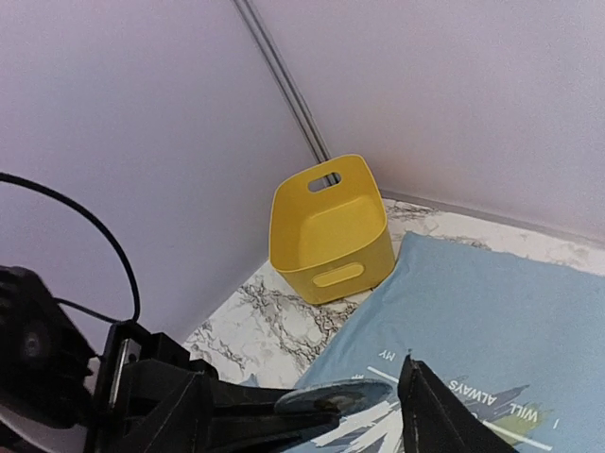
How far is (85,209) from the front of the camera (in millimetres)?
540

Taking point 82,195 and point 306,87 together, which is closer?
point 82,195

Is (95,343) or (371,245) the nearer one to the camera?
(371,245)

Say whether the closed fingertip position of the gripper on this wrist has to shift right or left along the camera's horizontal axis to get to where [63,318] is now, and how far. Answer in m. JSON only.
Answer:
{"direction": "left", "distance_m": 0.081}

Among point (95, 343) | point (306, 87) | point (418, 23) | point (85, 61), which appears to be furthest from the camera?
point (306, 87)

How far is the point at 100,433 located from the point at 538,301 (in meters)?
0.514

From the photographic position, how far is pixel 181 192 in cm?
66.2

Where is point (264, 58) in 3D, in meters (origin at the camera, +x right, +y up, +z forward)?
(-0.074, 0.397, 0.713)

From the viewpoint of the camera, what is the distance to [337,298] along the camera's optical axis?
0.568 meters

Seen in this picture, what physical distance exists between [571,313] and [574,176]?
206mm

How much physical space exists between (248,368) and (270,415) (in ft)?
1.525

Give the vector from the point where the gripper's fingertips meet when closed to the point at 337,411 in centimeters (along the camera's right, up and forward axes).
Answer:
(1.6, -2.4, 2.2)

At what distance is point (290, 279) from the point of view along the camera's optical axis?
523 millimetres

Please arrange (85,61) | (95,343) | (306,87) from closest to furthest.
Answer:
(85,61) → (95,343) → (306,87)

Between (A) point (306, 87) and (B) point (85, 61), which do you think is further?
(A) point (306, 87)

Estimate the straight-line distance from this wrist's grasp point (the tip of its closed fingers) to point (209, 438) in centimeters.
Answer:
4.1

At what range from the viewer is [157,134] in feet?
1.975

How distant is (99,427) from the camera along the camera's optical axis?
0.356 feet

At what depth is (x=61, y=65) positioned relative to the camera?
446 mm

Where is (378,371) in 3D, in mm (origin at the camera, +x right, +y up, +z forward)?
(120, -211, 423)

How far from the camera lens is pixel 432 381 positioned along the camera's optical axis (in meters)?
0.078

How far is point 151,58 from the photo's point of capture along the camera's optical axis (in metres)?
0.554

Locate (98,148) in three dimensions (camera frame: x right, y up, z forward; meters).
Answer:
(-0.374, 0.144, 0.534)

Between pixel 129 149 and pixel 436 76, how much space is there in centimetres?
57.4

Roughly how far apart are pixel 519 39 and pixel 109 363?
53.1cm

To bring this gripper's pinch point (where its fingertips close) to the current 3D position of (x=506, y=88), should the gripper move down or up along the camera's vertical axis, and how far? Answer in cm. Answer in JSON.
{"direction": "up", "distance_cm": 25.0}

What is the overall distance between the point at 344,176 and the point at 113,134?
1.638ft
